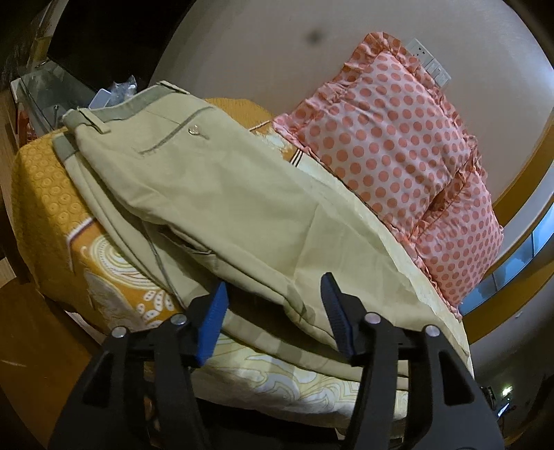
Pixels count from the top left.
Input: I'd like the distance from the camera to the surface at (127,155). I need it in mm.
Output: Roughly 121 millimeters.
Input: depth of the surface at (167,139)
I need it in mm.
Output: Roughly 158 millimeters.
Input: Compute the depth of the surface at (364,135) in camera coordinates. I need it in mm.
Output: Roughly 435 millimeters.
